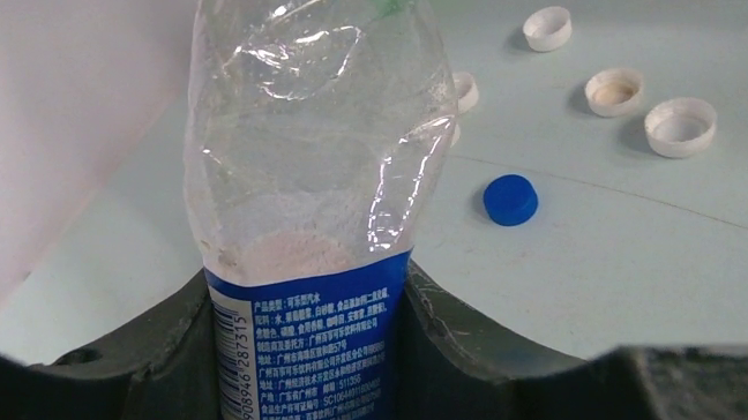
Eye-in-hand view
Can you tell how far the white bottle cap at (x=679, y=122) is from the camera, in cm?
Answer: Roughly 26.6 cm.
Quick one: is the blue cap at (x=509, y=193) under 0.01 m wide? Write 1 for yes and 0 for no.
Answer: 0
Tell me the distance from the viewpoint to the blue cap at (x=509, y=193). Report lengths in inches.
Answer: Roughly 11.6 in.
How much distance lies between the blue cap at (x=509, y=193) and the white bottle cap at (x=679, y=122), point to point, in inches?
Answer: Roughly 3.7 in.
